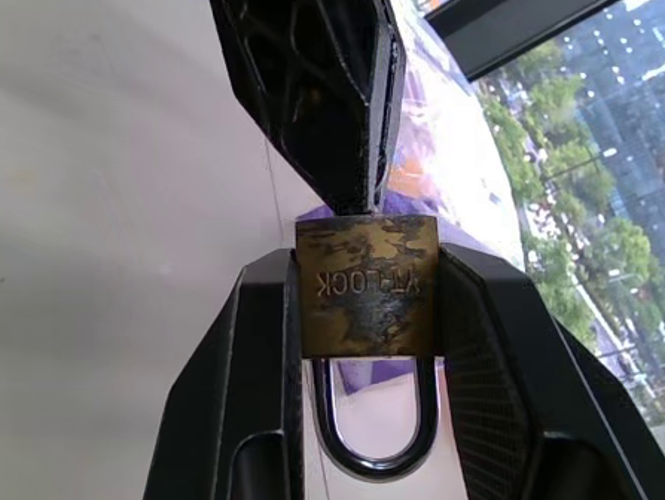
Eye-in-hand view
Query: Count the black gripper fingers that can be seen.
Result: three
Query: Depth to the brass padlock located at (x=366, y=287), please.
Result: 9.5 cm
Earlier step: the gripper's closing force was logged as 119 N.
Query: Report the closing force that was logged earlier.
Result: The closing force logged earlier was 119 N.
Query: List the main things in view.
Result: padlock, black gripper fingers, white surface, purple item, window, trees
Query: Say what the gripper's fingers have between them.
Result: a padlock
Query: If you stretched a string from point (x=286, y=79) straight to the brass padlock located at (x=366, y=287), how long would it be?
Result: 3.6 cm
